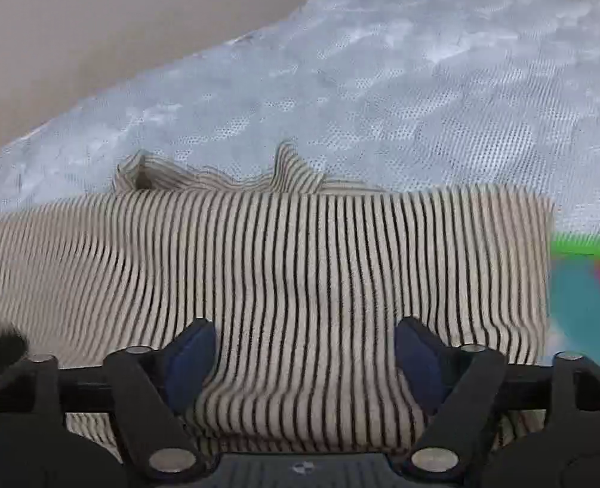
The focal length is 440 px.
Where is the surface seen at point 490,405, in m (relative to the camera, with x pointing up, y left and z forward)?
(-0.028, -0.033, 0.069)

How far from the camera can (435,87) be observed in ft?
1.124

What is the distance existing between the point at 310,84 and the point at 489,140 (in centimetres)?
17.4

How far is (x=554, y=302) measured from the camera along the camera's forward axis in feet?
0.583

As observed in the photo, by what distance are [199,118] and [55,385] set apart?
330 mm

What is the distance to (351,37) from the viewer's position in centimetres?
43.2

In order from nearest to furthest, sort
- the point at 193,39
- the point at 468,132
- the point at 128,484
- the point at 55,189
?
1. the point at 128,484
2. the point at 468,132
3. the point at 55,189
4. the point at 193,39

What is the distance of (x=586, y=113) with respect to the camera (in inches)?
11.25

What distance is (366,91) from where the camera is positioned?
1.173 feet

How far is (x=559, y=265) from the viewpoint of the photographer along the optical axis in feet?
0.631

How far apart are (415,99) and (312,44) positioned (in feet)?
0.543

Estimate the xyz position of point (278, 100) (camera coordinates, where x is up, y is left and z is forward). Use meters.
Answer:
(0.123, 0.019, 0.372)

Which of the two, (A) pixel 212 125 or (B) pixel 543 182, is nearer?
(B) pixel 543 182

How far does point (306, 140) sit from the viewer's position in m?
0.318

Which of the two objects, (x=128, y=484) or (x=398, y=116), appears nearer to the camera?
(x=128, y=484)

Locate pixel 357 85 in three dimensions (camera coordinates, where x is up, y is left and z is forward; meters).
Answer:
(0.136, -0.049, 0.367)

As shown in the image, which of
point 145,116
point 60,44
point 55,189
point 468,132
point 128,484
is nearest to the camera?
point 128,484

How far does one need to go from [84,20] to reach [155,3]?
20.7 centimetres

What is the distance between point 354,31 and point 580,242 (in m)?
0.343

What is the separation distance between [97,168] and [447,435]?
1.163 feet

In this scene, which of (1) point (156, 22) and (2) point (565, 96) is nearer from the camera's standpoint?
(2) point (565, 96)

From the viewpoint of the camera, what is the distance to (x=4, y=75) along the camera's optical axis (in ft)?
3.216

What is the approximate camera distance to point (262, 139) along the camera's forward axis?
0.330 metres
